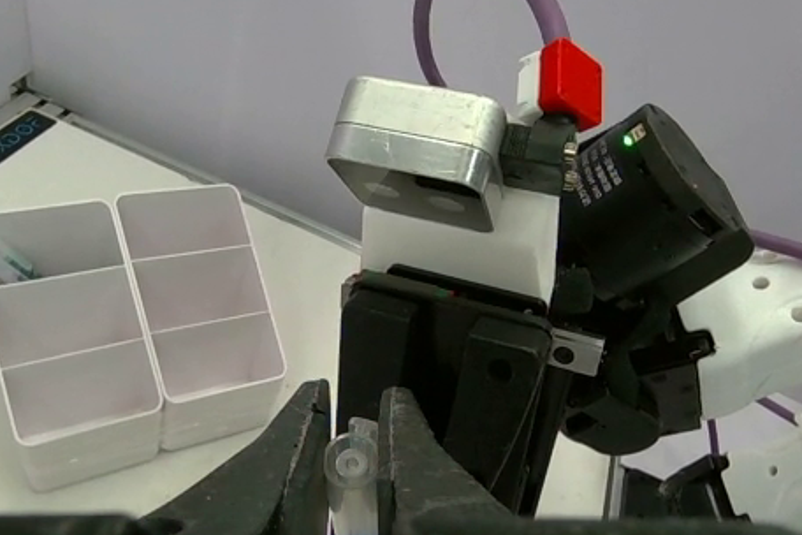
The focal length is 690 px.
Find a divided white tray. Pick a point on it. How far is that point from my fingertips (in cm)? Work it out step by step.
Where the fingertips would meet: at (359, 403), depth ≈ 14.9 cm
Divided white tray: at (141, 345), depth ≈ 48.5 cm
Ahead = object depth − fingertip depth = 48.5 − 14.9 = 33.6 cm
Right of the fingertips ≈ -16.5 cm
Down from the fingertips ≈ -0.2 cm
Distance = √(ahead² + right² + down²) = √(33.6² + (-16.5)² + (-0.2)²) = 37.4 cm
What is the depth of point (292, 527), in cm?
7.6
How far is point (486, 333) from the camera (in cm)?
18.6
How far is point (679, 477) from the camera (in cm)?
51.6
